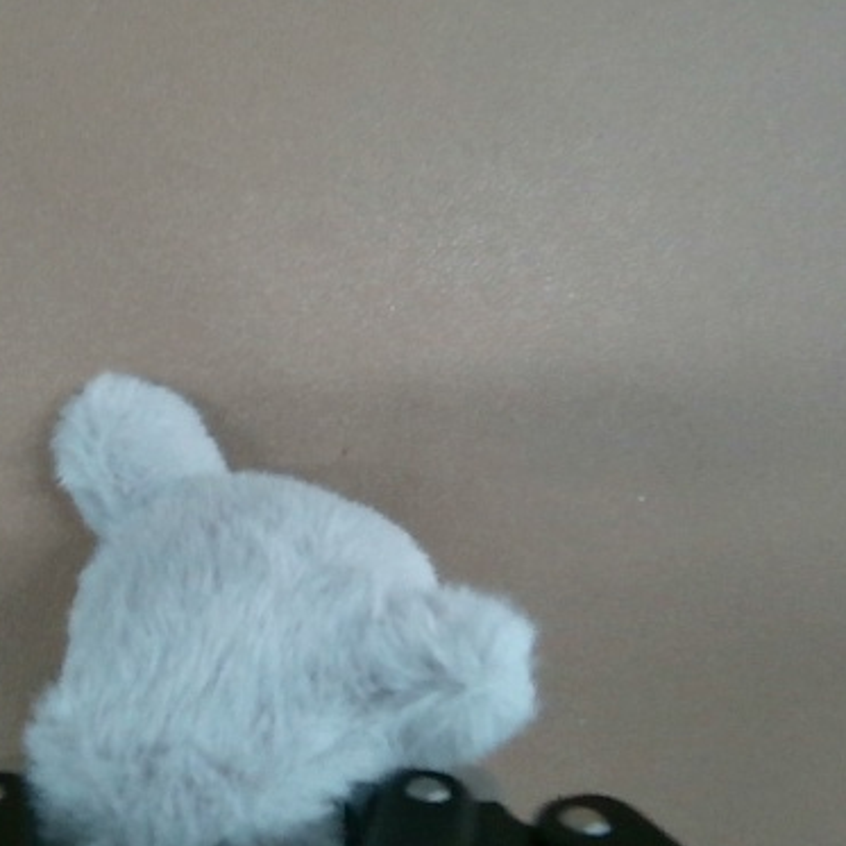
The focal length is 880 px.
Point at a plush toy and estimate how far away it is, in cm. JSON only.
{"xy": [275, 654], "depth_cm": 12.1}
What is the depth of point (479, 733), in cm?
12.1
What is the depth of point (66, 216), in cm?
17.7
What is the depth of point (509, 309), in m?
0.20
